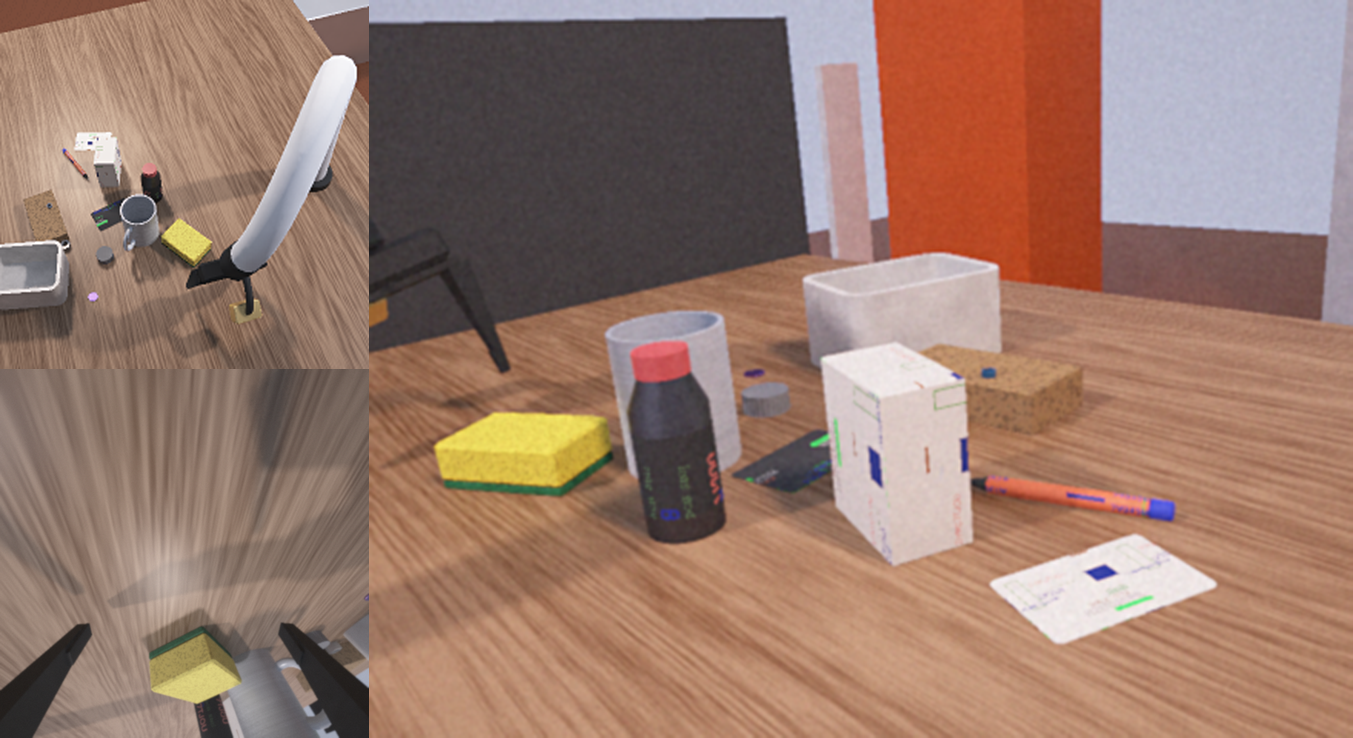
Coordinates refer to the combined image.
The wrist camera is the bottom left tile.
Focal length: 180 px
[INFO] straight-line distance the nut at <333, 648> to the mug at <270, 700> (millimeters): 179
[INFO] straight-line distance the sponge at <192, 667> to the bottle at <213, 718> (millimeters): 177
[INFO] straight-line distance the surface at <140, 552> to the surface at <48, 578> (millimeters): 51
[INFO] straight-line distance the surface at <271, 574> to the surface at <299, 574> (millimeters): 30
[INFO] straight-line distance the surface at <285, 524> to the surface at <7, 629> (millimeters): 185
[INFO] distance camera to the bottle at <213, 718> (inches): 9.6
